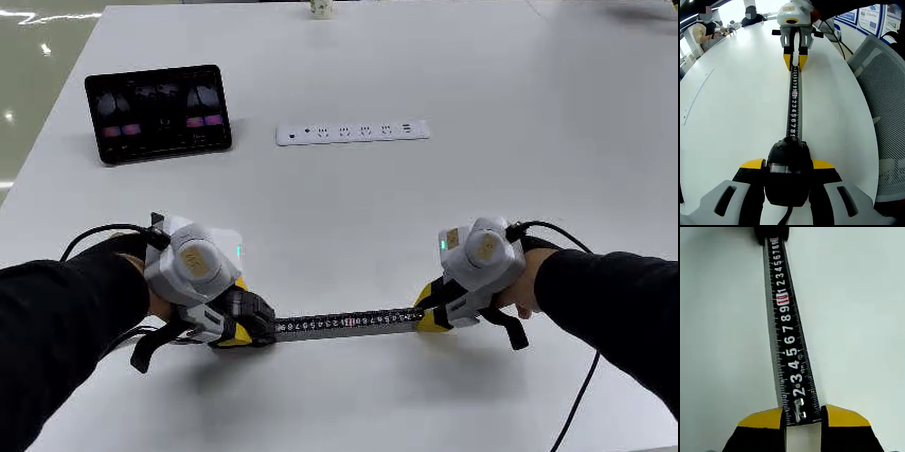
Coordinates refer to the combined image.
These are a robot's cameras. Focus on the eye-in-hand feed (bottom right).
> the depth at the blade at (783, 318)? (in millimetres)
162 millimetres
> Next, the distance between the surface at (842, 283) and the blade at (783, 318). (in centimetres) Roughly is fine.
7 centimetres
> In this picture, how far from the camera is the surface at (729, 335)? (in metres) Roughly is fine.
0.17 metres
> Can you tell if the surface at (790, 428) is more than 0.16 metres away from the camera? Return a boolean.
False
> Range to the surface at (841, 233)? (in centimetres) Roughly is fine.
22 centimetres
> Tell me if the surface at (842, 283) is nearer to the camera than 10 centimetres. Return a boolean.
False
